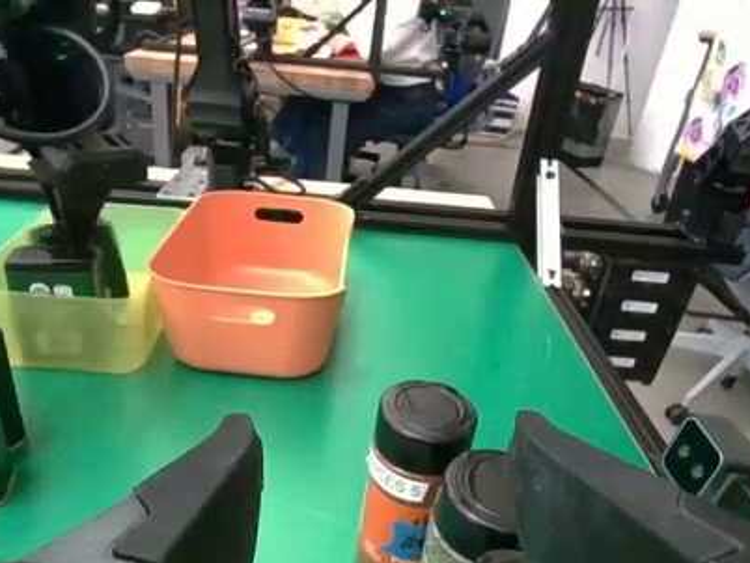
The TCP must translate sideways to align with the dark-lidded jar at column 426, row 422, by 0.033 meters to the right.
In the pointing direction, the distance still to close between the jaws and the dark-lidded jar at column 426, row 422 is 0.141 meters.
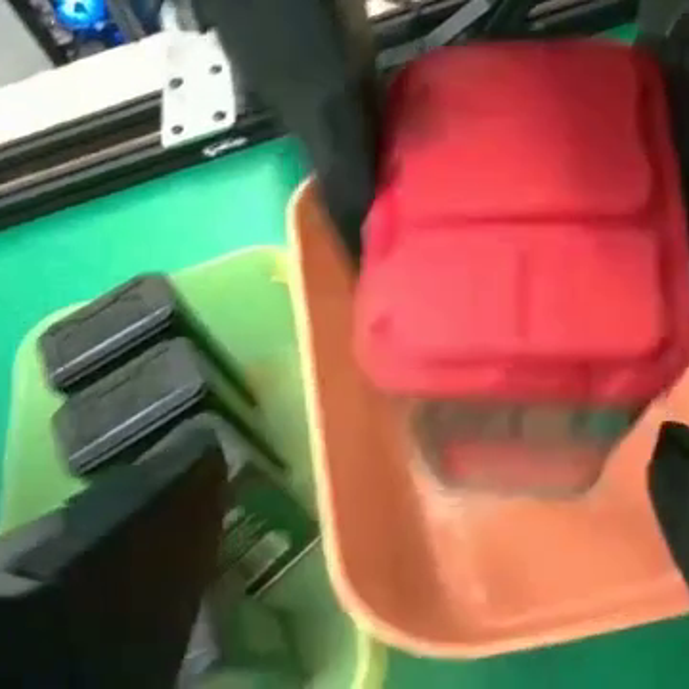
The TCP must translate sideways to align with the red container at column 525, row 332, by 0.010 meters to the right.
In the pointing direction, the distance still to close between the jaws and the orange tray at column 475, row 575 is 0.101 meters.
